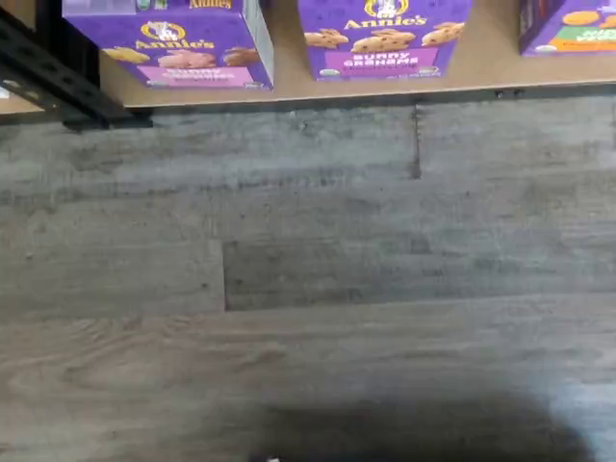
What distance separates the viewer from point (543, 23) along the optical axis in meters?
0.541

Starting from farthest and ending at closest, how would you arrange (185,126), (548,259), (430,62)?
(185,126) > (548,259) > (430,62)

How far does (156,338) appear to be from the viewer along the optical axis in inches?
27.26

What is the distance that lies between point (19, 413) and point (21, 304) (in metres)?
0.129

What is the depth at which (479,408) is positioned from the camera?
657mm

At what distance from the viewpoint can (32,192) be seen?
717mm

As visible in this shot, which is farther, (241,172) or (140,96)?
(241,172)

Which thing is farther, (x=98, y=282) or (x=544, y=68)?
(x=98, y=282)

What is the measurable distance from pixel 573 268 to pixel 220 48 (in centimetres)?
45.2

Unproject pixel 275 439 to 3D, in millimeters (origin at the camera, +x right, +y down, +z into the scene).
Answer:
(-47, 228, 673)

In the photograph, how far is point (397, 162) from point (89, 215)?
0.378 metres

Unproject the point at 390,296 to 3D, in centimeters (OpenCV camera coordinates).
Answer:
(8.6, 6.5, 67.4)

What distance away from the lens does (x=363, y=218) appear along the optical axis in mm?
684

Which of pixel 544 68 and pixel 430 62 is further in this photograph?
pixel 544 68

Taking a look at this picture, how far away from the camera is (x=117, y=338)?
696 mm

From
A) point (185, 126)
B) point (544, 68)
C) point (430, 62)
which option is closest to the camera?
point (430, 62)

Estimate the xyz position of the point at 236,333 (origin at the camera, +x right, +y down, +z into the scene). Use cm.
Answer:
(-9.5, 10.9, 68.5)

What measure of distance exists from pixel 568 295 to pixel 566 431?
151mm

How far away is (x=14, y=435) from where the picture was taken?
695 mm

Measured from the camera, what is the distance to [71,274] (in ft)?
2.314

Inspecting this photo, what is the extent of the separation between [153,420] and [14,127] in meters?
0.398

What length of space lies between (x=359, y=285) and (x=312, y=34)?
11.57 inches

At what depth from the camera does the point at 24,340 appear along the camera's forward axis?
2.307 feet
